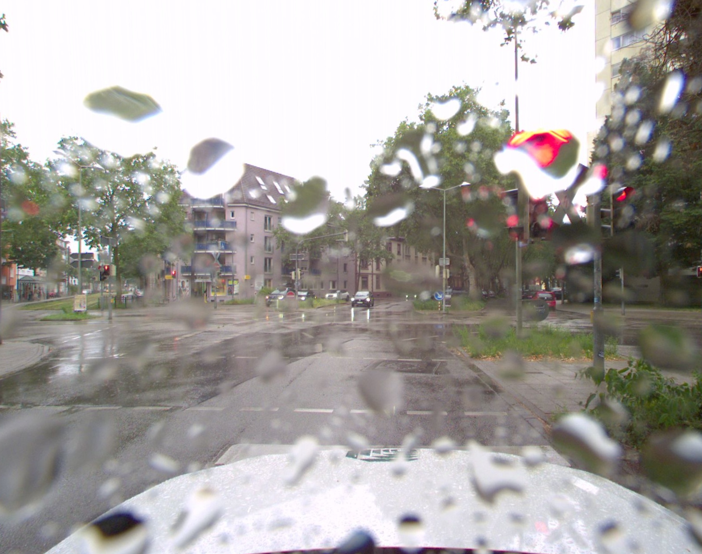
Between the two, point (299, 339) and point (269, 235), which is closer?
point (299, 339)

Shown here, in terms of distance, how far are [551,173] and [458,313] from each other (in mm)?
20864

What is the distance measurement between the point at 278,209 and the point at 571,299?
37650 mm

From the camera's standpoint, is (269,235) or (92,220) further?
(269,235)

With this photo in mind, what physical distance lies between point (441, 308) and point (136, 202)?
25.9 meters

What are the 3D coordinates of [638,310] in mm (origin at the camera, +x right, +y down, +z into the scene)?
(4416, 508, 6371)

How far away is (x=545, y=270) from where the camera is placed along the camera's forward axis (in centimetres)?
699

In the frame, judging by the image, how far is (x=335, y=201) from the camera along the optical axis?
185 ft

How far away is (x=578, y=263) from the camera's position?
39.4 meters

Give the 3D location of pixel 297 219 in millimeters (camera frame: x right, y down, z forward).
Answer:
(-6387, -6983, 53596)

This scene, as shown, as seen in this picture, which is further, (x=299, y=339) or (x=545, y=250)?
(x=299, y=339)

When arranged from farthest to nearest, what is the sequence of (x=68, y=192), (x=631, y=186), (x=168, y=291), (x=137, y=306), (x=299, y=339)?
(x=168, y=291) > (x=137, y=306) > (x=68, y=192) > (x=299, y=339) > (x=631, y=186)

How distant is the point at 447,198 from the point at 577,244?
1011 inches

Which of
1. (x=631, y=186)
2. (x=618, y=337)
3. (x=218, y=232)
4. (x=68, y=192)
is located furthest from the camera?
(x=218, y=232)

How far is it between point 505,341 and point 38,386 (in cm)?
902

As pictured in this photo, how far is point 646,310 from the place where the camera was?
6.35m

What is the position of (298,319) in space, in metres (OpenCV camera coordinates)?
(-3.59, 2.97, 30.41)

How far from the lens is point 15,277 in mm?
8600

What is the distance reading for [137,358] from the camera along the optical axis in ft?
32.4

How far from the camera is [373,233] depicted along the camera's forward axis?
6456 centimetres

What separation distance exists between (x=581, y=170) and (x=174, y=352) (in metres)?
9.37

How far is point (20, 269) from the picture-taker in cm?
867

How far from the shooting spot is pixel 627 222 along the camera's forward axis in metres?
6.55
